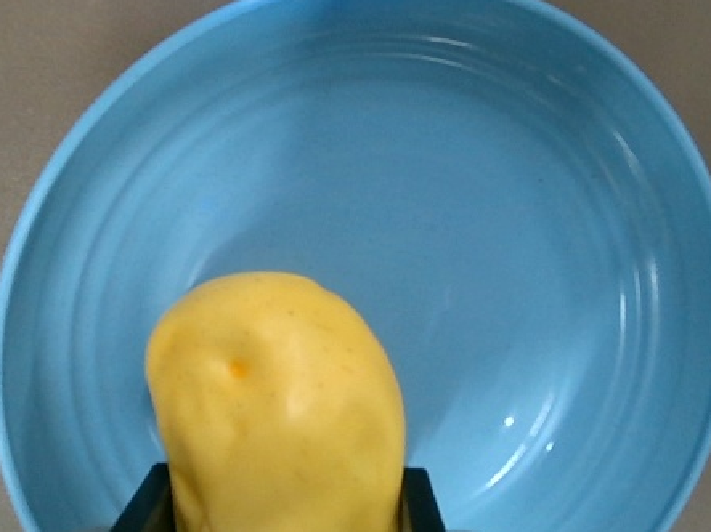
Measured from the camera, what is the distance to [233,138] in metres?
0.162

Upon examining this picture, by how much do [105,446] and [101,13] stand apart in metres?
0.114

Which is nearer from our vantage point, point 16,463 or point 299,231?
point 16,463

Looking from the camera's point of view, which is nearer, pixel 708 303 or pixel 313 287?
pixel 313 287

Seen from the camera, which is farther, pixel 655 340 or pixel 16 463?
pixel 655 340

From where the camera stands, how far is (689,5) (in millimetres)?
190

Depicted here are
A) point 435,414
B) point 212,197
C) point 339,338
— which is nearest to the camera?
point 339,338

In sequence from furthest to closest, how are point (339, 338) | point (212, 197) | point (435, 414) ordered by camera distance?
point (435, 414)
point (212, 197)
point (339, 338)

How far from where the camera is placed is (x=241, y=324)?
0.135m

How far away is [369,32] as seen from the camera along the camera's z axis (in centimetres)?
16.0

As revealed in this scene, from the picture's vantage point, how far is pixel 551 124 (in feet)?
0.575

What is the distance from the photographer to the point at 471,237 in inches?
7.18

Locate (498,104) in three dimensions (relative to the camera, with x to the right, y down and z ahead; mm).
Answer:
(39, -45, 173)

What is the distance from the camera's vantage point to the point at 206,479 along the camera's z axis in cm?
13.2

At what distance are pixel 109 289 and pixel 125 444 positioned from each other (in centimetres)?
4.4

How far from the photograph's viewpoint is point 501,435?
7.68 inches

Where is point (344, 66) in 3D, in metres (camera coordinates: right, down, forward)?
(-0.003, -0.053, 0.164)

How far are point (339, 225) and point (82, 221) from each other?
6.7 cm

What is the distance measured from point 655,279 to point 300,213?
109 mm

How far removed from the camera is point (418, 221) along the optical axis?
179mm

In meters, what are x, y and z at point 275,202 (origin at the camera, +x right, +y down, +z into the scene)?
(-0.022, -0.017, 0.169)

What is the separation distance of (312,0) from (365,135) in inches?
1.56

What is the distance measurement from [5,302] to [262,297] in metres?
0.057
